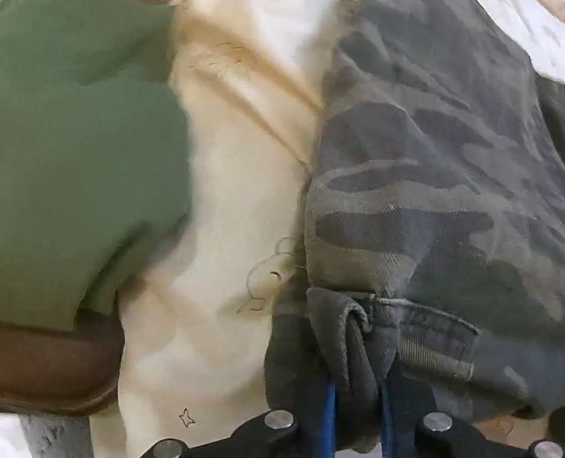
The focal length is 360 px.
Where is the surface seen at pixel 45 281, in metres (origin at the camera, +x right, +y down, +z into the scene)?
(-0.120, 0.022, 0.151)

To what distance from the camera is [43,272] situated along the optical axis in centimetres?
15.1

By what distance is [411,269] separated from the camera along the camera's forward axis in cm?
12.1

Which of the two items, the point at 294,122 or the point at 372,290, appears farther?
the point at 294,122

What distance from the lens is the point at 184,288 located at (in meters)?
0.18

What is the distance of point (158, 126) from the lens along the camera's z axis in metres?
0.21

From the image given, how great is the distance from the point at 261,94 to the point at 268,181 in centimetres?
6.1

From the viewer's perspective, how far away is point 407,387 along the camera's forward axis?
0.282ft

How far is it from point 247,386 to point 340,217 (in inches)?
3.60

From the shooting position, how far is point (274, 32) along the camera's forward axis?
22.6 centimetres

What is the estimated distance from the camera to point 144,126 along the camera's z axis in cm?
20.5

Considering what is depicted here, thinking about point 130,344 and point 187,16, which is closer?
point 130,344

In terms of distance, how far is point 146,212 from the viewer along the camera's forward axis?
17.6 cm

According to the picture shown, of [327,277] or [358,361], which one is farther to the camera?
[327,277]

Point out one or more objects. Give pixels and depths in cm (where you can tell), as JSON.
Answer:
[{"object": "glossy brown leather-like cushion", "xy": [0, 358]}, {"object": "smooth cream cloth bedsheet", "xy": [236, 129], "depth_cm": 21.8}]

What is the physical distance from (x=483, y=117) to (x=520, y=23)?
1.615 feet

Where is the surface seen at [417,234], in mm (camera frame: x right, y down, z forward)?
(50, 1, 128)

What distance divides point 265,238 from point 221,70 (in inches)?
4.91
